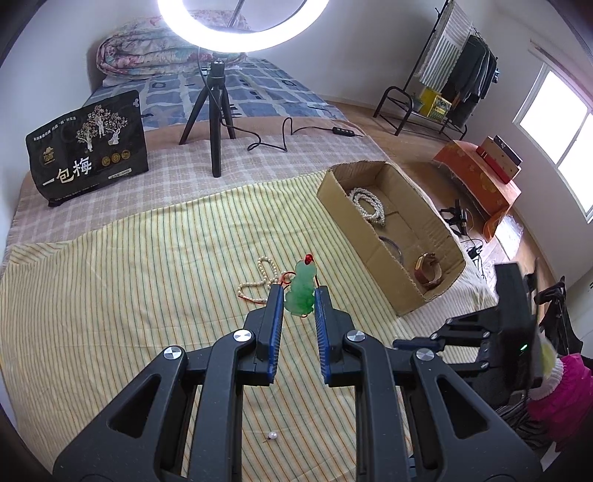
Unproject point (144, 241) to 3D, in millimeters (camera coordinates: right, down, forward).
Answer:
(-205, 11, 257)

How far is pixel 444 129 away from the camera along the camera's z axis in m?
2.467

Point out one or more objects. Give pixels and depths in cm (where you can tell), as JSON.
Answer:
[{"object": "ring-light tripod", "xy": [215, 111]}, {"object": "green jade pendant", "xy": [302, 290], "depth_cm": 11.9}, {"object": "black snack bag", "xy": [87, 148]}, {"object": "clothes rack", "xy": [445, 93]}]

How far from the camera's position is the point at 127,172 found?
0.998 ft

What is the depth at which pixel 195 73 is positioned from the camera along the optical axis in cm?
74.5

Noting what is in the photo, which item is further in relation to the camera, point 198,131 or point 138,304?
point 198,131

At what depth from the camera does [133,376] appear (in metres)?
0.159

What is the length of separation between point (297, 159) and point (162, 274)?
0.340 m

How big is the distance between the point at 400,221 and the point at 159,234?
413 mm

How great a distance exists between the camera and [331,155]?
50.5cm

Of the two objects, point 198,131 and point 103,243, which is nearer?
point 103,243

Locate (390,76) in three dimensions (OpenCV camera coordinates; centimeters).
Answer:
(89.5, -151.7, 167.8)

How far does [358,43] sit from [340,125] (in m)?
1.412

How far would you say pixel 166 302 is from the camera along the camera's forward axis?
223mm

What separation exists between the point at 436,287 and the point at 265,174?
1.162 feet

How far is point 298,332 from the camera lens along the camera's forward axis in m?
0.248

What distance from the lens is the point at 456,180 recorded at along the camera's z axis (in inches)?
55.68

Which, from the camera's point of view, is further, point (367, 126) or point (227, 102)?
point (367, 126)
